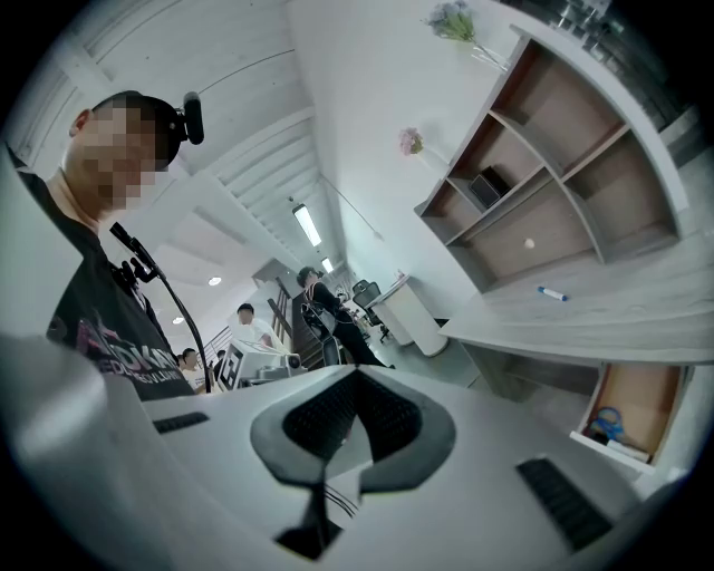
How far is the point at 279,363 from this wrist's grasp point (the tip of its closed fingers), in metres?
0.125

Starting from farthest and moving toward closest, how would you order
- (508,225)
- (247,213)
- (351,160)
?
(247,213) > (351,160) > (508,225)

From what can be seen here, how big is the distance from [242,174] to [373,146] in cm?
129.3

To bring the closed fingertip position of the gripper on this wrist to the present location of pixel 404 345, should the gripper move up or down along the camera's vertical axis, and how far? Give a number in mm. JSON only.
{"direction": "down", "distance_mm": 733}

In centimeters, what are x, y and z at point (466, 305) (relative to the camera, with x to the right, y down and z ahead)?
(54.8, 10.9, 75.3)

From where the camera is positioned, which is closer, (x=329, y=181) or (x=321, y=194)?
(x=329, y=181)

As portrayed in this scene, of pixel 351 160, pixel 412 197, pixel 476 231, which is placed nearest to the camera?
pixel 476 231

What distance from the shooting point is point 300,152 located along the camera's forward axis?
1499 mm

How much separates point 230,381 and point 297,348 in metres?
4.152

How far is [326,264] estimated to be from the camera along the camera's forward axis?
3909mm

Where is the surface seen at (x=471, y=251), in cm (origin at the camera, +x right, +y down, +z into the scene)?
(56.8, -15.9, 74.0)

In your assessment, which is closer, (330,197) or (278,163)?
(278,163)

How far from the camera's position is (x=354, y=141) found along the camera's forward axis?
101.2 cm

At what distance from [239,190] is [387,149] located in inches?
60.36

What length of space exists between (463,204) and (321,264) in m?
3.647

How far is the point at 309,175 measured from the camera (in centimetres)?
187.9

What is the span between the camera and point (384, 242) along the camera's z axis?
179.2 centimetres

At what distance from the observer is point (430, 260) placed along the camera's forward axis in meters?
1.267

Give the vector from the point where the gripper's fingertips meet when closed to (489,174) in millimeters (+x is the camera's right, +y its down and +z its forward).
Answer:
(439, -410, 303)

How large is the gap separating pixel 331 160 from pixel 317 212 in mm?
1224

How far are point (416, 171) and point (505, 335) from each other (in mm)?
869

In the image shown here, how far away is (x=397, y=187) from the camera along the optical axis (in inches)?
40.30

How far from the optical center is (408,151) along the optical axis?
0.570 m

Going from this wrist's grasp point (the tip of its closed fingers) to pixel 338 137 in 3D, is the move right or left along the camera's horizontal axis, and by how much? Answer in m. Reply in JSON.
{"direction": "left", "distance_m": 0.147}

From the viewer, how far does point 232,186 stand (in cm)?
131.8

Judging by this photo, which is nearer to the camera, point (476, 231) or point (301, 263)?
point (476, 231)

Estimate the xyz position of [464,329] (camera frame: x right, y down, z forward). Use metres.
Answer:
(0.417, 0.180, 0.578)
